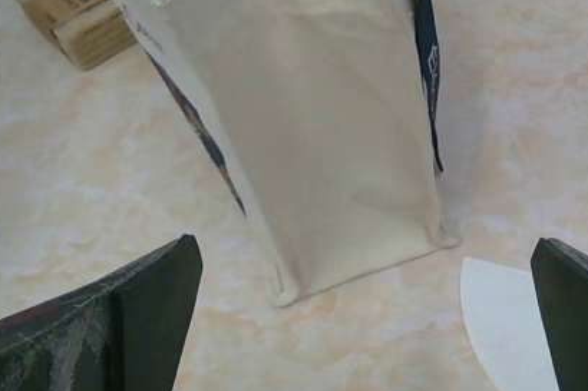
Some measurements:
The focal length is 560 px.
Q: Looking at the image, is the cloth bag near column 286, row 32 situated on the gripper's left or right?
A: left
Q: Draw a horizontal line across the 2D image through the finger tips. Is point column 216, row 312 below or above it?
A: below
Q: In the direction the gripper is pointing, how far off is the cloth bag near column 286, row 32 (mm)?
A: 169
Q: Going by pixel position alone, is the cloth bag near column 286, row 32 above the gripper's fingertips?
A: yes
